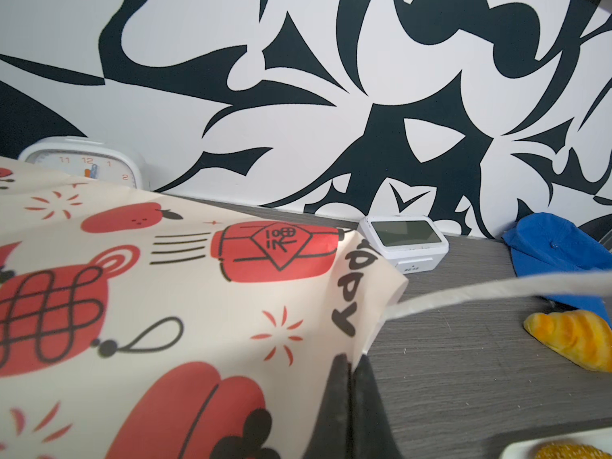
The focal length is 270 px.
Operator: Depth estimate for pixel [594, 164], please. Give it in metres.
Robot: Roughly 0.459 m from the viewpoint.
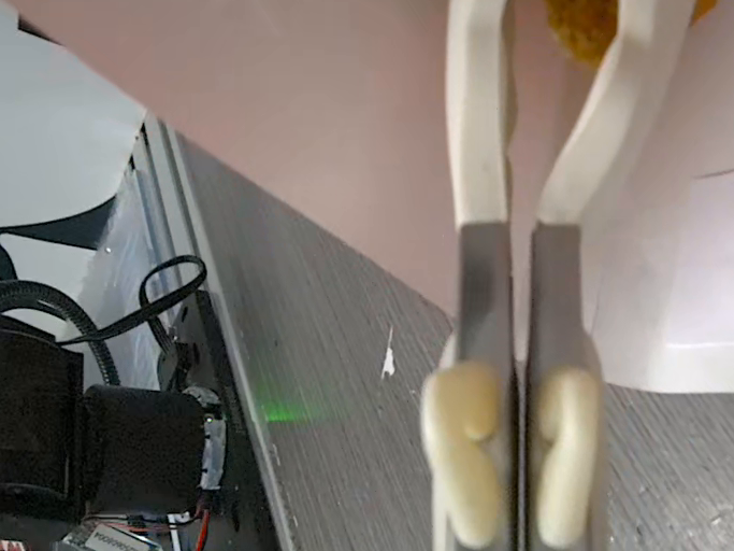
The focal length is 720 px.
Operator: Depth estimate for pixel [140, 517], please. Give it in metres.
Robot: Roughly 0.398 m from the viewpoint.
